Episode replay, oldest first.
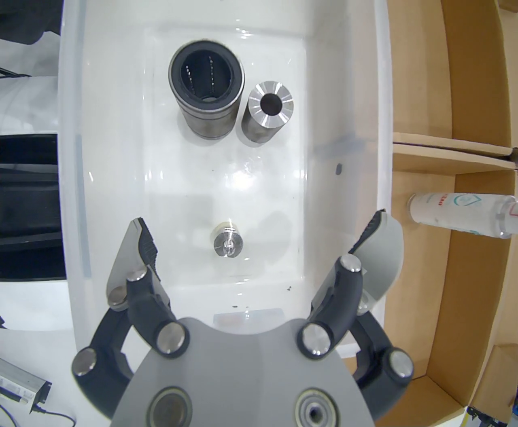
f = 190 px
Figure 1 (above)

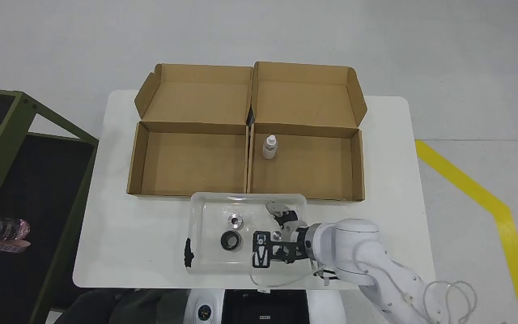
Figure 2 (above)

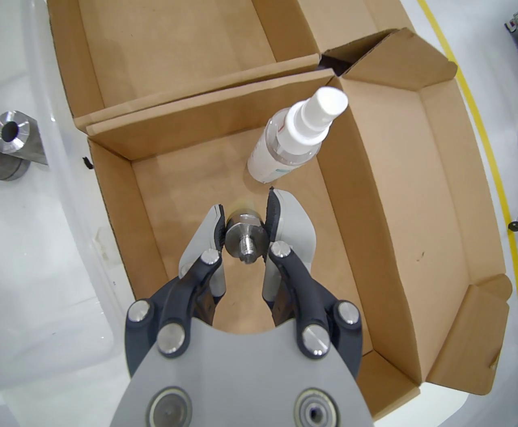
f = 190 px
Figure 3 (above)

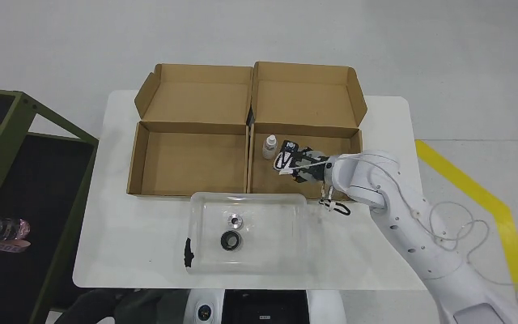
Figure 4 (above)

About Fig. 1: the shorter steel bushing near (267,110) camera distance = 16.4 centimeters
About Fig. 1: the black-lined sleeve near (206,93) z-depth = 17.2 centimeters
